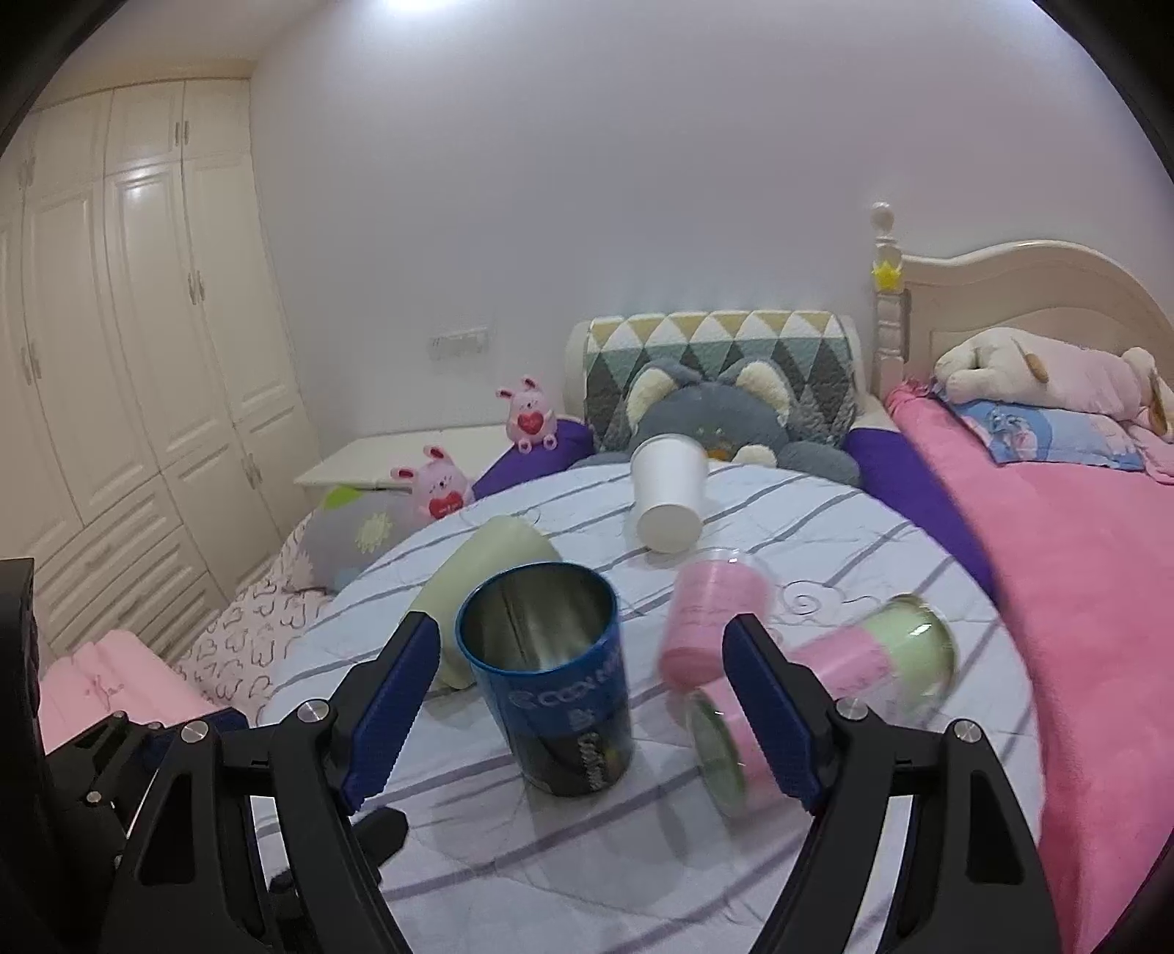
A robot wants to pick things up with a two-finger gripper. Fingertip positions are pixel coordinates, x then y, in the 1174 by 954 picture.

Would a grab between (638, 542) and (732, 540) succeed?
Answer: No

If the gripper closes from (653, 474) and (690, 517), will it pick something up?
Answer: No

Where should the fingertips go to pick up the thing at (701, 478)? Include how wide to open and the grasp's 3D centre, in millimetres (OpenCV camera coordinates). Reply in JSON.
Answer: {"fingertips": [[621, 496], [719, 491]], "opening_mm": 83, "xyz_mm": [76, -8, 373]}

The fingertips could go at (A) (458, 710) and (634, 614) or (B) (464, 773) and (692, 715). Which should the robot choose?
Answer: A

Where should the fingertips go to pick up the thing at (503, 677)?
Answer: [[453, 688], [646, 631]]

